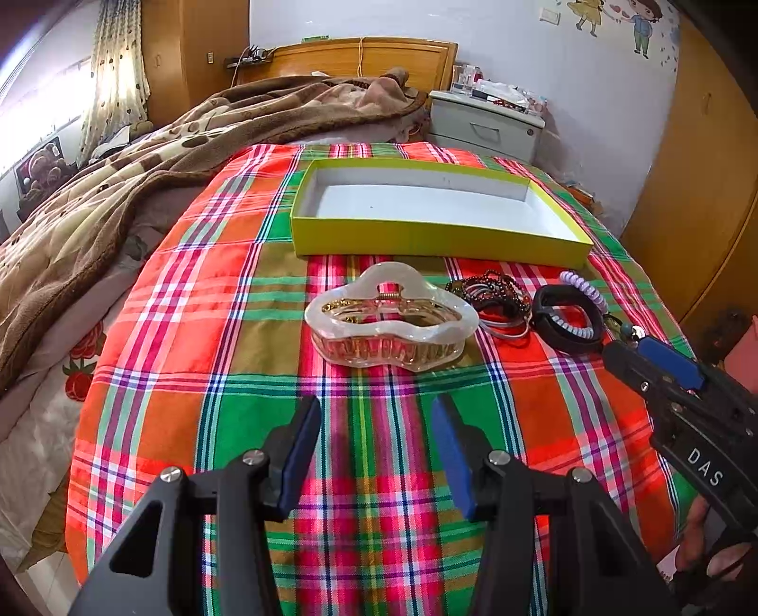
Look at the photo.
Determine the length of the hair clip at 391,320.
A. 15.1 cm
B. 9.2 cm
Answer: B.
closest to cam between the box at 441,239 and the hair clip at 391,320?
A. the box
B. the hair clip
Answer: B.
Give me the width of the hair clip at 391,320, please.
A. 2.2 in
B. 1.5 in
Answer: A.
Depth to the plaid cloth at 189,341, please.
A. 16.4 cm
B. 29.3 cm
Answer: A.
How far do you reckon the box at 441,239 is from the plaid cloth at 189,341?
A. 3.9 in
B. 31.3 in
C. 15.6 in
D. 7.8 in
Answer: D.
